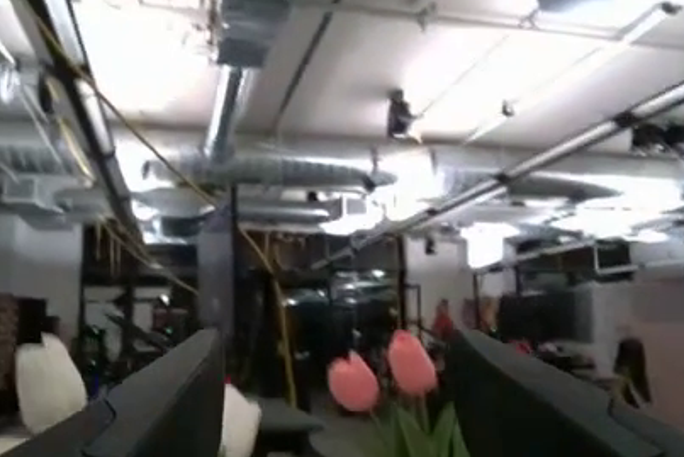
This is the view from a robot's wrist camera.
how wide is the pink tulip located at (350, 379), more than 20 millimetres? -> Yes.
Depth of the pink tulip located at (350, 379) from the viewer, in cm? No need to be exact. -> 45 centimetres.
